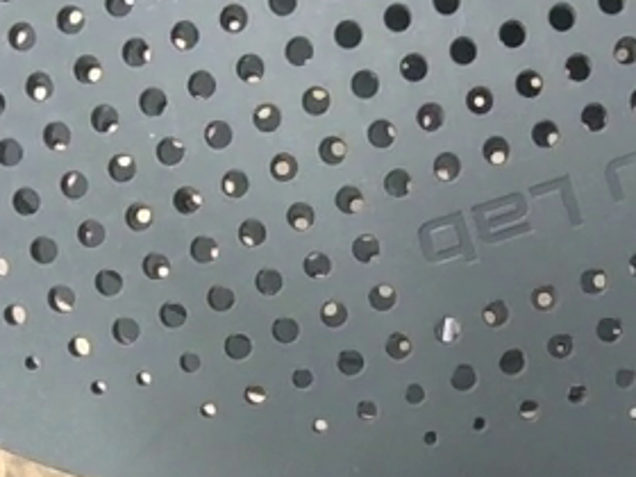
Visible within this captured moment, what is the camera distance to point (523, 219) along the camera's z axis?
0.278ft

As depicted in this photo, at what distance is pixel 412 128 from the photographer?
86 millimetres

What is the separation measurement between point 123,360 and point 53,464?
12 mm

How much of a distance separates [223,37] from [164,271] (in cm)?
2.1

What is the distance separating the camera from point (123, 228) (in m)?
0.09

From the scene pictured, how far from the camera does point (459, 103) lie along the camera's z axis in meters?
0.09

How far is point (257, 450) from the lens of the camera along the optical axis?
0.09 m

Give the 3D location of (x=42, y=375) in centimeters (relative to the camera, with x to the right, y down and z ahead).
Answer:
(-2.5, 1.3, 9.3)

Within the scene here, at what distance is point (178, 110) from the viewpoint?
3.51 inches

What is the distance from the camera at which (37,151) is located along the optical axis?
0.299 feet

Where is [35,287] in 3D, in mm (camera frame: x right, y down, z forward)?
(-25, 5, 92)

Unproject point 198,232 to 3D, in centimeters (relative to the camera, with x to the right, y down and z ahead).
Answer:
(-1.0, 0.0, 8.9)

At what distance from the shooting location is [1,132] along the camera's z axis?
0.301 feet

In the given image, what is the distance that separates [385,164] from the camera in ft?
0.28

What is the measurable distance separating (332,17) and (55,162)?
0.090ft
